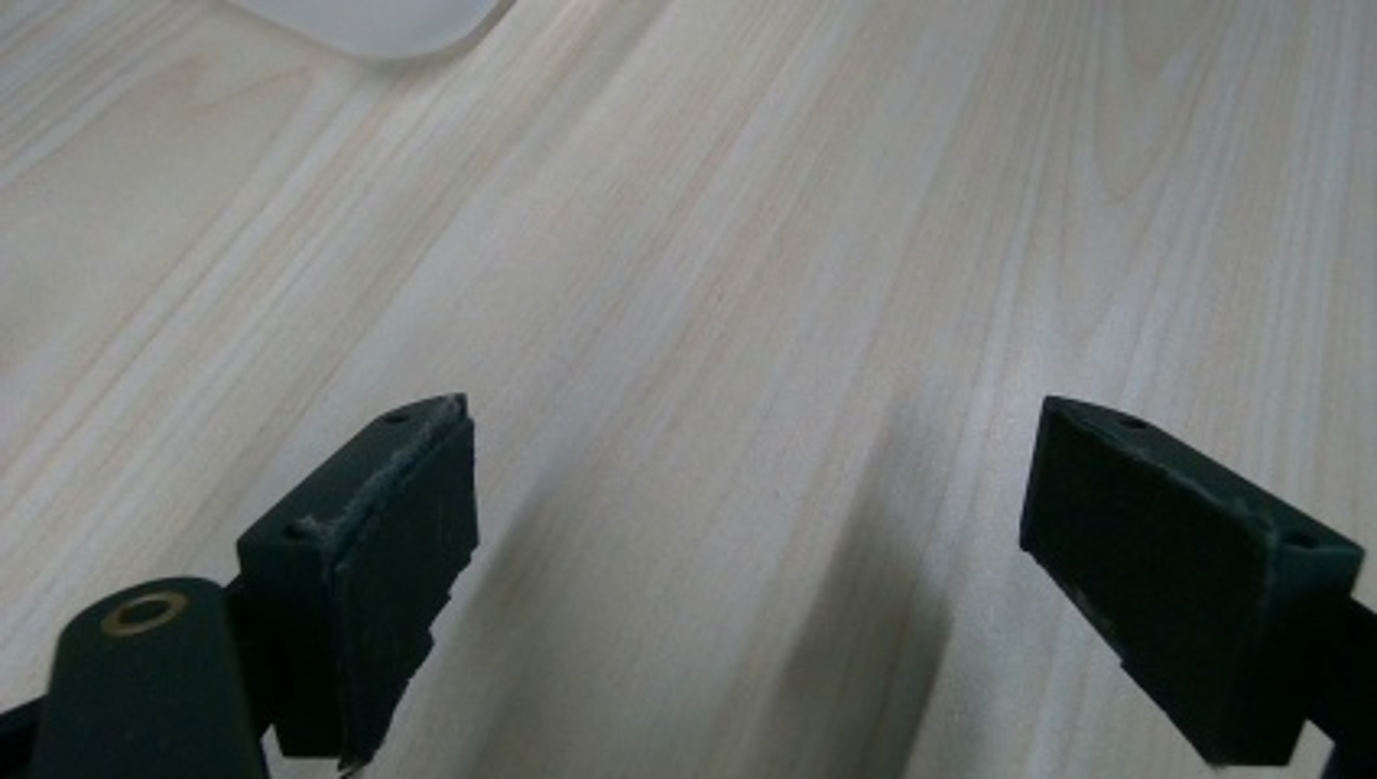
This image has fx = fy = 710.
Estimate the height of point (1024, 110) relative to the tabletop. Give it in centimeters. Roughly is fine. 0 centimetres
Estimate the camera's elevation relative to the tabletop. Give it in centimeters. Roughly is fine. 12 centimetres
